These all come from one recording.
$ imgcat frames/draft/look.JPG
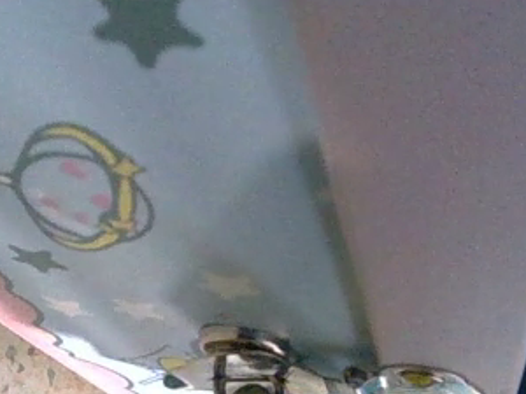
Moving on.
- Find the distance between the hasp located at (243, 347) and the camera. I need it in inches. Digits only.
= 3.4
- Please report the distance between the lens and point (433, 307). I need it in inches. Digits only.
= 2.7
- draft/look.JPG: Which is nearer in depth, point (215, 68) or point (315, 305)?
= point (215, 68)
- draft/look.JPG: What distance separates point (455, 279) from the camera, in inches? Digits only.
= 2.5
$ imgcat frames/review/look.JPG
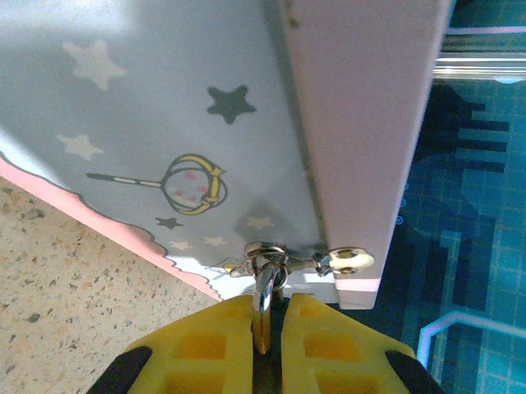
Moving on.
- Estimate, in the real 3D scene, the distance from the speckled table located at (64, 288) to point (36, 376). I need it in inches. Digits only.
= 1.2
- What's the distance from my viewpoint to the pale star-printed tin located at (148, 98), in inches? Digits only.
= 2.0
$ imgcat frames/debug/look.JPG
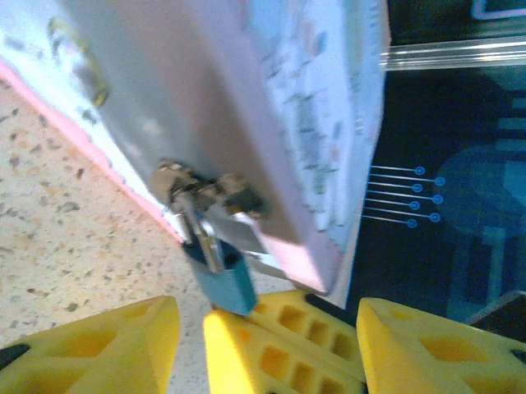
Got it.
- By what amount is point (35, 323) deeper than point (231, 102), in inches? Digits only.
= 1.6
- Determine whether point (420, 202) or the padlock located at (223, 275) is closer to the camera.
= padlock located at (223, 275)
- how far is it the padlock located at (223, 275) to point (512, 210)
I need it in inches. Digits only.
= 26.0
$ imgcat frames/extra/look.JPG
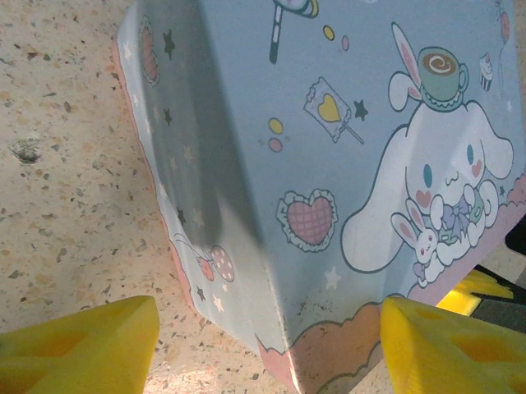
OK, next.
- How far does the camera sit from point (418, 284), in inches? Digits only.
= 4.1
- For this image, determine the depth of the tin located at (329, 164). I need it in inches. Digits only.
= 3.2
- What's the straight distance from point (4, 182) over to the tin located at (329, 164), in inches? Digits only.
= 4.0
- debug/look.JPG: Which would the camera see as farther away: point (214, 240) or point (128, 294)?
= point (128, 294)
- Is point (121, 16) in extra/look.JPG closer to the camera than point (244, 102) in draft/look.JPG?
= no
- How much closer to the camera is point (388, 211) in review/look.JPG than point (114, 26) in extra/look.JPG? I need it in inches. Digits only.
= 2.2
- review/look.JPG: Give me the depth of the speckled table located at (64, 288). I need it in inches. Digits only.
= 4.7
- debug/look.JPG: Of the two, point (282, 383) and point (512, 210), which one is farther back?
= point (512, 210)
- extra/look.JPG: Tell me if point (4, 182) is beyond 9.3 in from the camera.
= no
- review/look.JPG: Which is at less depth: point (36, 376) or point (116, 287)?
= point (36, 376)
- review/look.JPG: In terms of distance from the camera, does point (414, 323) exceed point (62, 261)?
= yes
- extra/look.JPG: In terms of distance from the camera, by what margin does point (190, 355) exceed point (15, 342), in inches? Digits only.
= 2.9
